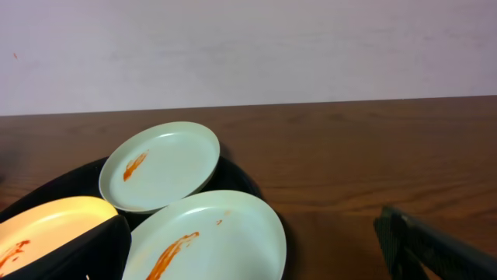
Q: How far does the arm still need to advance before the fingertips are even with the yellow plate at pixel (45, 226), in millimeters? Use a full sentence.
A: Measured along the approach axis, the fingertips are short of the yellow plate at pixel (45, 226) by 173 millimeters.
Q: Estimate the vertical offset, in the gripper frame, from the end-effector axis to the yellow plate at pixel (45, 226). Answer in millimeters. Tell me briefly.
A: You'd move 166 millimeters down.
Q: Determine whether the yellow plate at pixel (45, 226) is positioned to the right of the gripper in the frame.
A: No.
